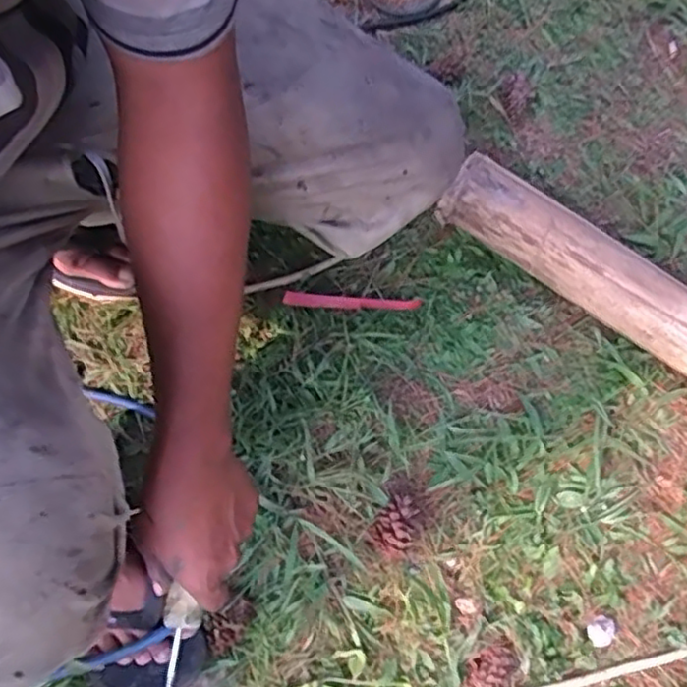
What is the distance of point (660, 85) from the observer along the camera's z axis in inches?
34.81

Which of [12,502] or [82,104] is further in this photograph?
[82,104]

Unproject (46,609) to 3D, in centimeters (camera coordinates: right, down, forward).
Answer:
(-11.5, 10.4, 25.8)

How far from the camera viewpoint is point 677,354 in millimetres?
725

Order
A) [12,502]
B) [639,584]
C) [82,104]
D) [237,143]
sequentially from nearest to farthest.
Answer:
1. [12,502]
2. [237,143]
3. [82,104]
4. [639,584]

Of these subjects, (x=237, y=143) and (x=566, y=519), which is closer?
(x=237, y=143)

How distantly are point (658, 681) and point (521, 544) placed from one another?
186mm

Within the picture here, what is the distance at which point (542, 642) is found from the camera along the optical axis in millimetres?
680

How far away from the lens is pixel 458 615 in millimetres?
687

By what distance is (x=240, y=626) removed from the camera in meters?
0.645

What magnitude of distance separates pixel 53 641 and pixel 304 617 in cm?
44.3

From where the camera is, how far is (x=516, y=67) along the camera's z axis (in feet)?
2.846

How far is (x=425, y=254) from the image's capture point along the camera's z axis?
782mm

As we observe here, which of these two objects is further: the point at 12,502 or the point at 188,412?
the point at 188,412

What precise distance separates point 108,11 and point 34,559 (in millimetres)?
254

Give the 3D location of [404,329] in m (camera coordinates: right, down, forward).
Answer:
(0.070, -0.016, 0.761)

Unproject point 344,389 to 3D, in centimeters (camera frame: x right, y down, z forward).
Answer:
(0.1, 5.1, 73.1)

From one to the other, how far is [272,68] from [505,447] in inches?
18.26

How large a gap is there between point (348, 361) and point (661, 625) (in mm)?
429

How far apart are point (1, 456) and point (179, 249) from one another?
0.184 meters

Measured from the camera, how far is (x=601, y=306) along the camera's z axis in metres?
0.731

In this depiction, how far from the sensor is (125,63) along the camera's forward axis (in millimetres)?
376

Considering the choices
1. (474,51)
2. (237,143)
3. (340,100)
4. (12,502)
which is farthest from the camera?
(474,51)
